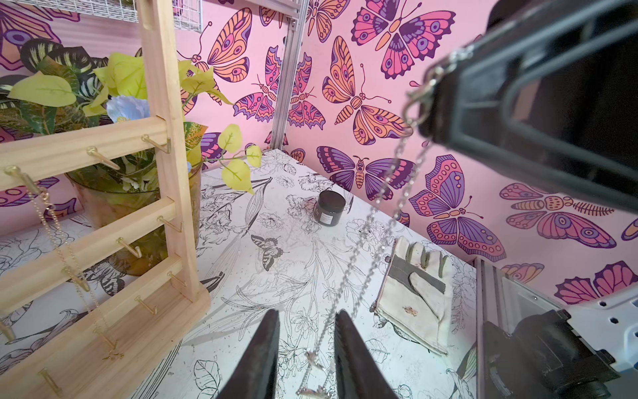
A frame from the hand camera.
Question: Does sliding the hook at [91, 150] across to the jewelry display stand at [176, 298] bring it closer to the camera or take it farther from the camera?
Answer: farther

Question: Looking at the picture, is the hook at [91, 150] down or up from the jewelry display stand at [176, 298]? Just say which.
Answer: up

Question: Which sideways direction, as seen in the image, moves the gripper away from the jewelry display stand at [176, 298]?
Answer: right

Question: Does shifting the gripper rightward move it away from the hook at [91, 150]? Answer yes or no.
Answer: yes

